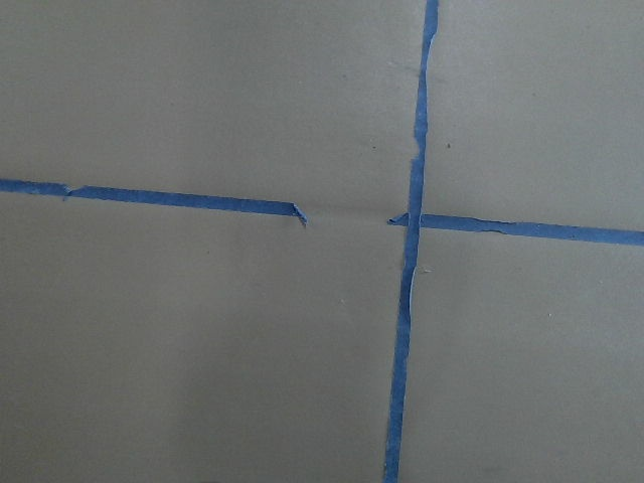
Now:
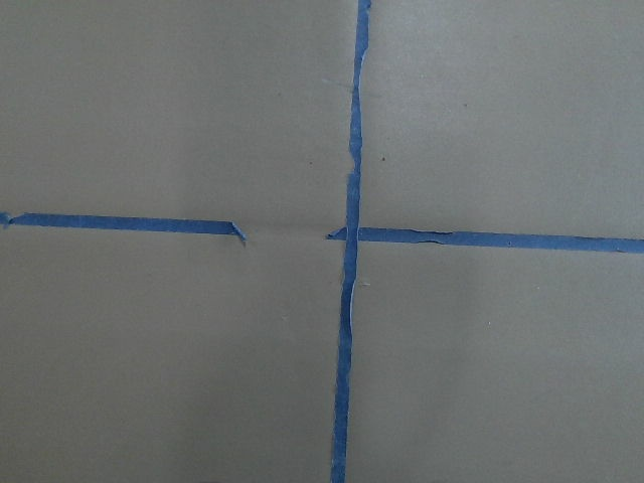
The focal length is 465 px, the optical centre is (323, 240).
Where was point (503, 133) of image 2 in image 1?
[571, 124]
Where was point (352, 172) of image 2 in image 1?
[416, 158]
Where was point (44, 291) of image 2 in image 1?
[103, 264]
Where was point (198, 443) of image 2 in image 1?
[254, 421]
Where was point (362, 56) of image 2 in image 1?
[431, 41]
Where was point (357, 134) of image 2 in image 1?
[423, 119]
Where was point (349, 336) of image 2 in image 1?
[408, 322]
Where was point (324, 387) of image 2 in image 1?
[381, 372]
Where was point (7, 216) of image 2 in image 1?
[66, 188]
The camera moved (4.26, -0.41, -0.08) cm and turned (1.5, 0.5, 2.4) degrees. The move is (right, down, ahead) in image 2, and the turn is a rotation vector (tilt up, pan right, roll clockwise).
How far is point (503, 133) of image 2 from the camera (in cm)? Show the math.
Same point in image 1: (571, 124)
Lens distortion: small
Without the rotation = (571, 124) rotated by (-1.5, -0.5, -2.4) degrees = (559, 127)
Parallax in x = 559 - 503 = 56 px
Pixels from centre = 559 - 323 = 236 px
Depth = (focal length * move right - pixels from centre * move ahead) / parallax = (465 * 4.26 - 236 * (-0.08)) / 56 = (1980.9 - (-18.88)) / 56 = 1999.78 / 56 = 35.7 cm
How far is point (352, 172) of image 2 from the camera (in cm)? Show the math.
Same point in image 1: (416, 158)
Lens distortion: small
Without the rotation = (416, 158) rotated by (-1.5, -0.5, -2.4) degrees = (408, 167)
Parallax in x = 408 - 352 = 56 px
Pixels from centre = 408 - 323 = 85 px
Depth = (focal length * move right - pixels from centre * move ahead) / parallax = (465 * 4.26 - 85 * (-0.08)) / 56 = (1980.9 - (-6.8)) / 56 = 1987.7 / 56 = 35.5 cm
